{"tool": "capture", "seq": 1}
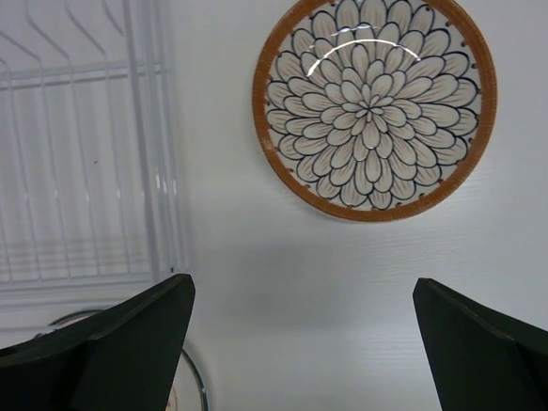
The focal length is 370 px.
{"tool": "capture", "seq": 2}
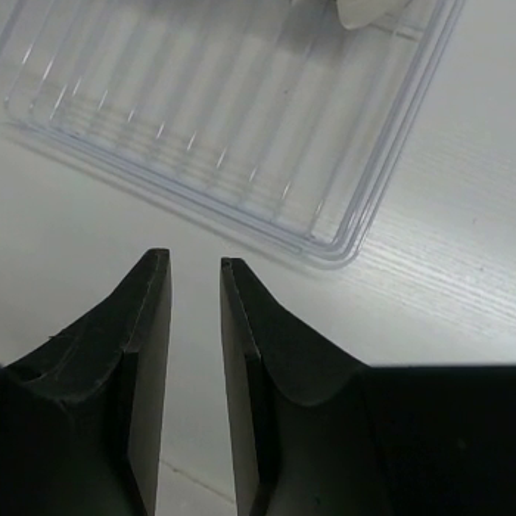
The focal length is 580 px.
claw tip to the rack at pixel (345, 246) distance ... 0.345 metres
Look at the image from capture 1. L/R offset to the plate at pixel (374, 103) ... right 0.066 metres
